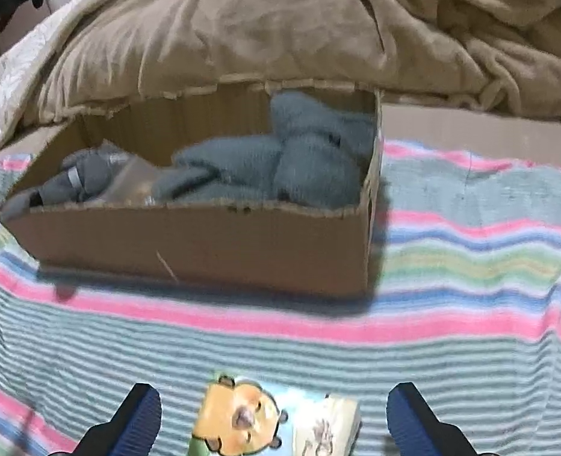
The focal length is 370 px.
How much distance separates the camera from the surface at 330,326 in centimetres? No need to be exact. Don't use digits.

eighteen centimetres

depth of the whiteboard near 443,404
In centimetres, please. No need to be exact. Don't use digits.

no whiteboard visible

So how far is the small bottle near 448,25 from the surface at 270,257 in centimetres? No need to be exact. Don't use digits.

not in the image

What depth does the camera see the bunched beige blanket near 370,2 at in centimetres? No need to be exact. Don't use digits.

thirty-six centimetres

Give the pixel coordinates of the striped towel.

520,303

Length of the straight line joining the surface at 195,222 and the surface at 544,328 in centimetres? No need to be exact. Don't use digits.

eighteen centimetres

